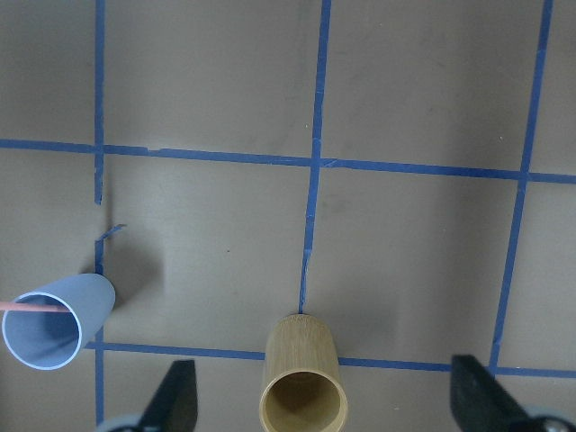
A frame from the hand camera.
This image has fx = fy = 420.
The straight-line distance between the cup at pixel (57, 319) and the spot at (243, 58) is 359 millimeters.
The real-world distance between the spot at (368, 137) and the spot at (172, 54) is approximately 236 millimeters.
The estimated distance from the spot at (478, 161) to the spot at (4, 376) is 636 millimeters.
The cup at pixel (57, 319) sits 466 millimeters from the camera.
